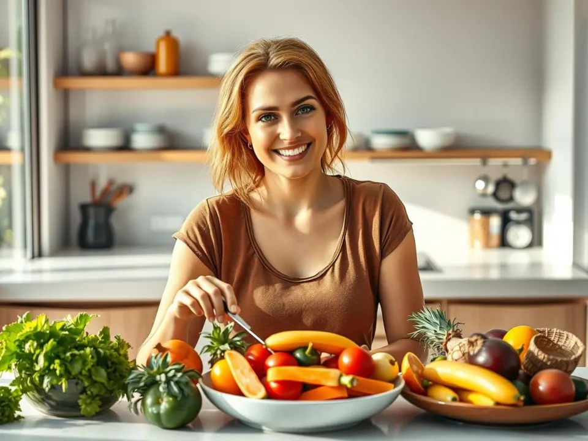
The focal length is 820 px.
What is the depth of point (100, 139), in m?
3.76
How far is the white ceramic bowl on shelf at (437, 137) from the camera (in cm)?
370.7
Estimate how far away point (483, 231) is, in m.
3.82
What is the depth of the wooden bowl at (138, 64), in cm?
375.8
